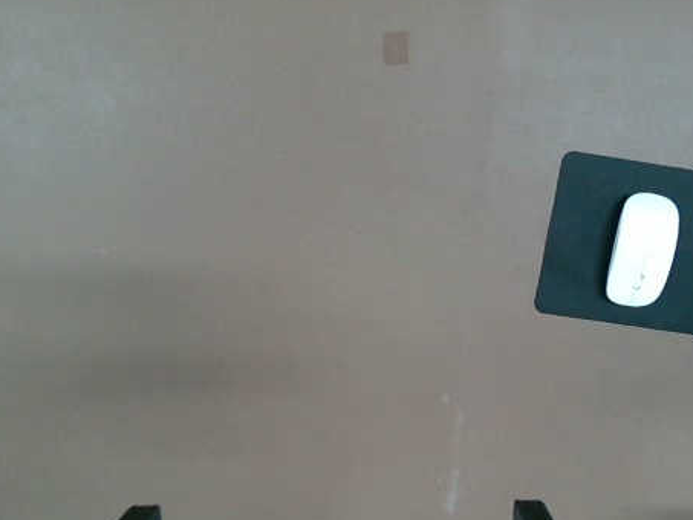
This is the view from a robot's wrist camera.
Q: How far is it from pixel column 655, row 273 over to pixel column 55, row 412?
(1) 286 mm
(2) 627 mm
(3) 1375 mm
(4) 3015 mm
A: 2
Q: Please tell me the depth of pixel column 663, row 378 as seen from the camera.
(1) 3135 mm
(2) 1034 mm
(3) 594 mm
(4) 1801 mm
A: 3
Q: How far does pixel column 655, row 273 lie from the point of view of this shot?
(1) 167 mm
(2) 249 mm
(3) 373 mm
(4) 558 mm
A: 4
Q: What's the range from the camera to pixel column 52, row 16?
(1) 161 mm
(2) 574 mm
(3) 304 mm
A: 2
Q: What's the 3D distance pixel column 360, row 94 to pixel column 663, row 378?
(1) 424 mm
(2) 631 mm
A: 1
